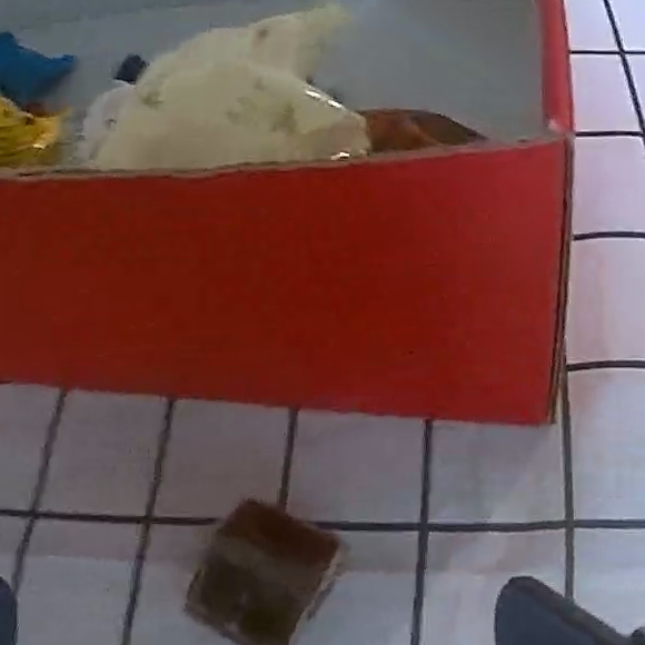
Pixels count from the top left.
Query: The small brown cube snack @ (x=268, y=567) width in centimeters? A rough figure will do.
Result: around 3 centimeters
